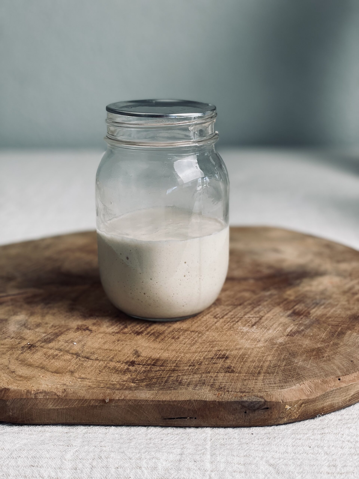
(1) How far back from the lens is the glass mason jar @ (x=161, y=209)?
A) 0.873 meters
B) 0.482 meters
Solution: B
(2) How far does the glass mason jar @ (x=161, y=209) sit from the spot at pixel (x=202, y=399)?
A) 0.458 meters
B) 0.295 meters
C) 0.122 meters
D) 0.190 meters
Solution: C
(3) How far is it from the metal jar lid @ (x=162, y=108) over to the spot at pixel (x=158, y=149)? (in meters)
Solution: 0.027 meters
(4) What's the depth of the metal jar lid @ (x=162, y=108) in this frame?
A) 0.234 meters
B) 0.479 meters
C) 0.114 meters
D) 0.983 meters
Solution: B
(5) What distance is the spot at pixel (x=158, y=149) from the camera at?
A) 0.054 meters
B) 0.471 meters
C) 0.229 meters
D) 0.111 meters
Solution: B
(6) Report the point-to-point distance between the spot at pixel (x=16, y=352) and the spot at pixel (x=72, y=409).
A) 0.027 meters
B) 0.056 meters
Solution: B
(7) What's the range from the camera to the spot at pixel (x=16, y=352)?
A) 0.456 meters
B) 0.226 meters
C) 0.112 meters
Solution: A
